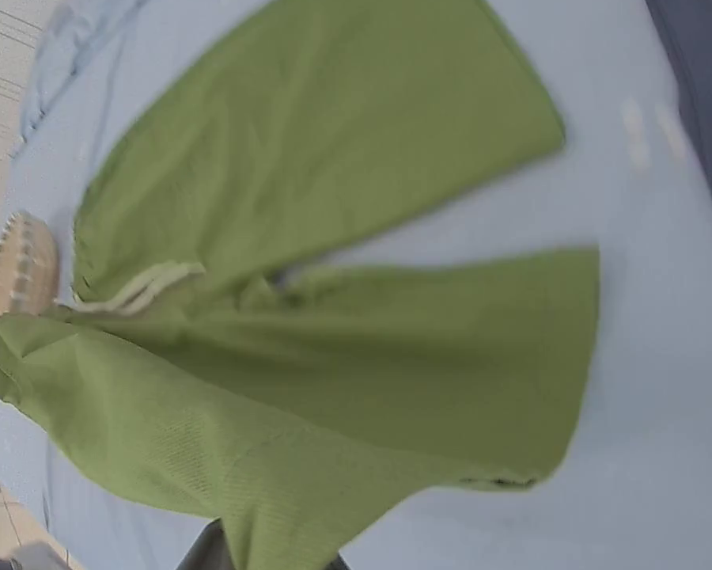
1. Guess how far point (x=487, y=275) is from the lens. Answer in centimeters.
Approx. 19.2cm.
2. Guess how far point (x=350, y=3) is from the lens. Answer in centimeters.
Approx. 28.5cm.
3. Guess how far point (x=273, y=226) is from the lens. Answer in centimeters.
Approx. 26.8cm.
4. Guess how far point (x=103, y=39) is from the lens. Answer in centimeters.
Approx. 66.6cm.
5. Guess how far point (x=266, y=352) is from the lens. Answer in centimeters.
Approx. 23.0cm.
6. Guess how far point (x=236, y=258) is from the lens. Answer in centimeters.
Approx. 27.6cm.
